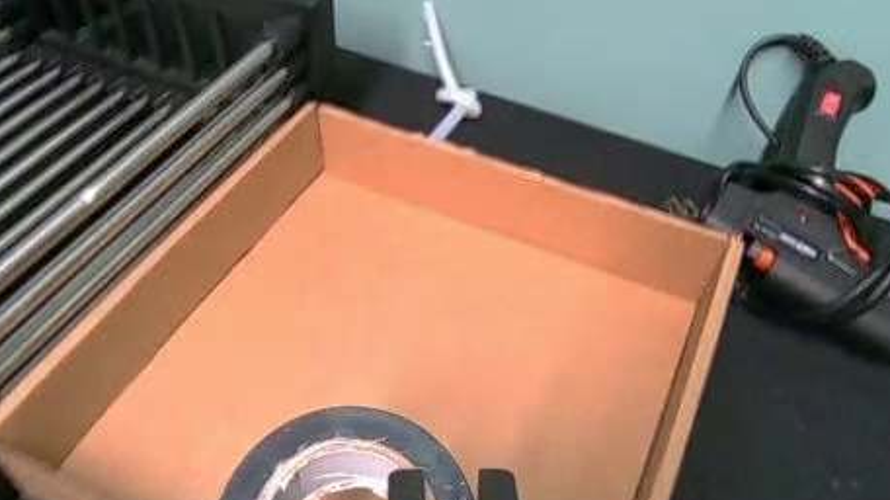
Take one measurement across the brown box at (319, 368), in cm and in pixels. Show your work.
Physical size ≈ 20.3 cm
Opposite edges: (102, 301), (674, 478)
Size in the image = √((674 − 102)² + (478 − 301)²) = 599 px
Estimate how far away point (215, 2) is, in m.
0.360
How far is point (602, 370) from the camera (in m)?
0.304
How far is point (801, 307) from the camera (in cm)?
30.4
